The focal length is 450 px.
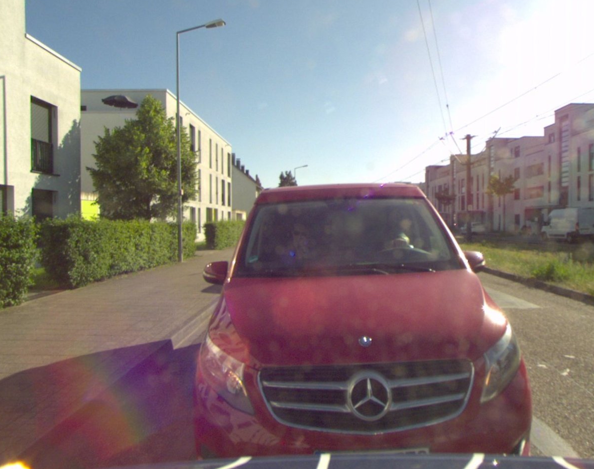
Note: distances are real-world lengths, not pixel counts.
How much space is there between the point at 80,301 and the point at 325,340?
817 cm

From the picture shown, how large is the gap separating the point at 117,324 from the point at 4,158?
8634 millimetres

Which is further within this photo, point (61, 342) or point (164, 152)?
point (164, 152)

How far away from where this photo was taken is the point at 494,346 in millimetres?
2348

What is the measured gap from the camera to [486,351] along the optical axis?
2.29 m

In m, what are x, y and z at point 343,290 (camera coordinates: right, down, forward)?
(0.33, 0.37, 2.98)

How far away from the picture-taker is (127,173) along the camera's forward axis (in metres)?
16.5

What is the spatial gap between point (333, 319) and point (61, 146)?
16.1 meters

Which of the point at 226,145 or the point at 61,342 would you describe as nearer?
the point at 61,342

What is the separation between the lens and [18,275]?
7966 millimetres

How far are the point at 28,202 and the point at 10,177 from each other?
1.05 m

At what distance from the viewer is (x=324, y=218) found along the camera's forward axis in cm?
360

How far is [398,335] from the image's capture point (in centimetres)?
238

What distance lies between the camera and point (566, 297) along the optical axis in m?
8.19

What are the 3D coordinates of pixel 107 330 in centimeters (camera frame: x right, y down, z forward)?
(-276, 142, 696)

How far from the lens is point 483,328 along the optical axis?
8.40ft

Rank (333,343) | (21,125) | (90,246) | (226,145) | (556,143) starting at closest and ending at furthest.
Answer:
(333,343) → (90,246) → (21,125) → (226,145) → (556,143)

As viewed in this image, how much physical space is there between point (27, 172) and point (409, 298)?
47.7 feet

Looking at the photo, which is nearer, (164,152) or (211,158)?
(164,152)

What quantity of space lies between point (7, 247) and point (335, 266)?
559cm

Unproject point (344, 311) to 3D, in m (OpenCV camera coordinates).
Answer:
(0.29, 0.44, 2.60)

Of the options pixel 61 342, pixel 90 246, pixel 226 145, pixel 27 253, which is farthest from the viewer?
pixel 226 145

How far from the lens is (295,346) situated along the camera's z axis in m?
2.36
